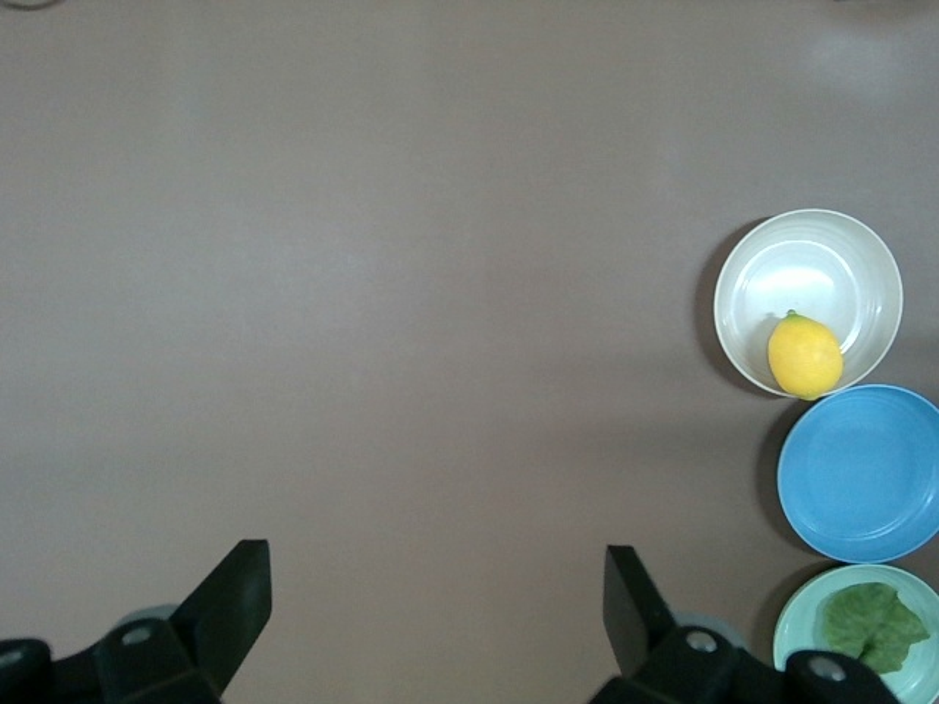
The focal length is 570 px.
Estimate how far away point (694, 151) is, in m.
0.60
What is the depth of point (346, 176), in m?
0.61
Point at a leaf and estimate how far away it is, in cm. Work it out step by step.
Location: (869, 627)
Edges: (835, 594), (905, 657)
Size in pixels = sqrt((905 - 835)^2 + (657 - 594)^2) = 94 px
Actual size: about 10.6 cm
Distance = focal length * actual size / size in pixels = 570 * 10.6 / 94 = 64.3 cm
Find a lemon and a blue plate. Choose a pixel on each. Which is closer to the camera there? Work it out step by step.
Lemon: pixel (807, 363), depth: about 56.2 cm
Blue plate: pixel (859, 461), depth: about 62.6 cm
Depths: 56.2 < 62.6
Closer: lemon
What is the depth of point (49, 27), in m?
0.59
